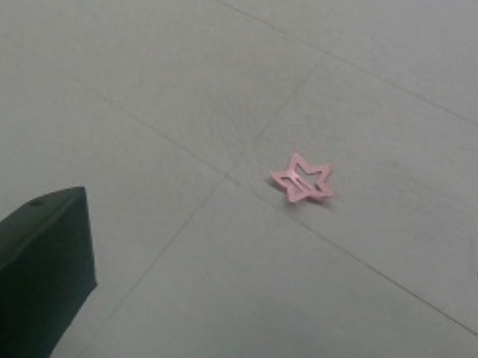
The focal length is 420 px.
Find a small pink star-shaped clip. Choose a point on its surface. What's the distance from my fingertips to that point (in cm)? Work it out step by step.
Where the fingertips would meet: at (281, 203), depth ≈ 11.2 cm
Small pink star-shaped clip: at (301, 191), depth ≈ 19.6 cm
Ahead = object depth - fingertip depth = 19.6 - 11.2 = 8.4 cm
Right of the fingertips ≈ 1.6 cm
Down from the fingertips ≈ 0.0 cm
Distance = sqrt(ahead^2 + right^2 + down^2) = sqrt(8.4^2 + 1.6^2 + 0.0^2) = 8.6 cm
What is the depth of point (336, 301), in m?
0.17
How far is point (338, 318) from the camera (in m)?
0.17
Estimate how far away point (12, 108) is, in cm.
22.4
